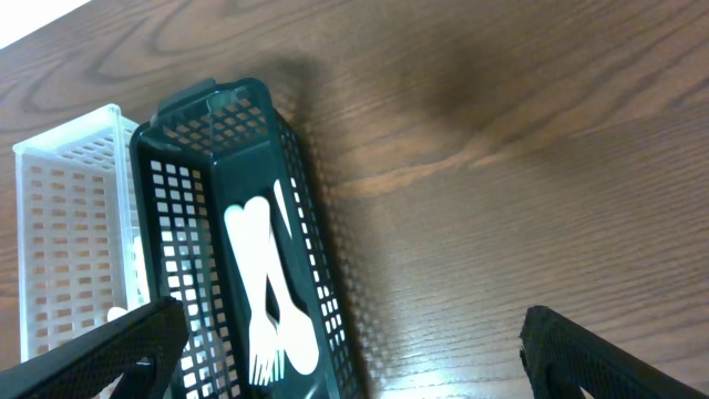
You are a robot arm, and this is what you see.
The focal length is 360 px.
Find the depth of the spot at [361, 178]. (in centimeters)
31.6 cm
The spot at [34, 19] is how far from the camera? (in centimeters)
46.3 cm
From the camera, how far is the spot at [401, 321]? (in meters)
0.291 m
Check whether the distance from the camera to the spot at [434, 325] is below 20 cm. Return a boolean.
false
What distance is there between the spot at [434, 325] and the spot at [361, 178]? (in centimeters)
13.4 cm
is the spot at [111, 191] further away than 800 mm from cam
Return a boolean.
false
